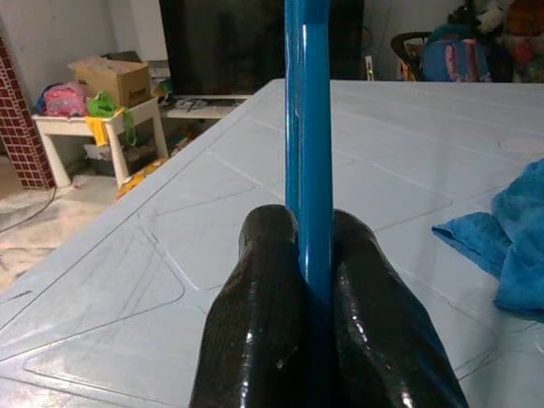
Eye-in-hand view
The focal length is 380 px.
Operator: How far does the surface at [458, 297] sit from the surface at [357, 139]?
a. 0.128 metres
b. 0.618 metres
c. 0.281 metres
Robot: c
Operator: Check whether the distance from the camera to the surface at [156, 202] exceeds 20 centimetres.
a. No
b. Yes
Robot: b
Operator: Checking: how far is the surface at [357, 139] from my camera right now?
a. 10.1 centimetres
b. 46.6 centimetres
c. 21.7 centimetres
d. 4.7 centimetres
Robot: b
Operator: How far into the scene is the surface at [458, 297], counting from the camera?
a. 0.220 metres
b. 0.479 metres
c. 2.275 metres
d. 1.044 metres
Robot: a
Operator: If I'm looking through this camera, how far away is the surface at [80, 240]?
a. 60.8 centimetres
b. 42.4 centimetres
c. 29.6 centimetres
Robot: c
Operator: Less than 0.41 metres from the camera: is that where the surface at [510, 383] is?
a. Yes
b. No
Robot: a
